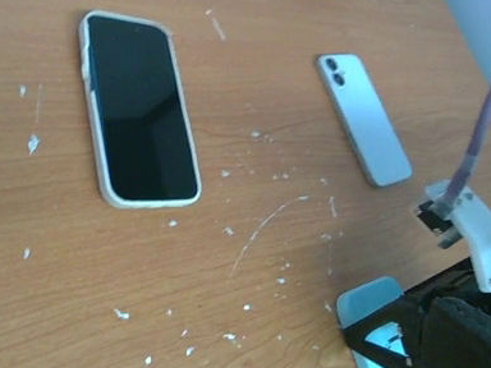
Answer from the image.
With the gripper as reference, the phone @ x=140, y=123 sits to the left.
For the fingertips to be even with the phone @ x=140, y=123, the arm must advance 0.258 m.
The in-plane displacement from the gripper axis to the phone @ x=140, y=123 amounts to 0.031 m to the left and 0.062 m down.
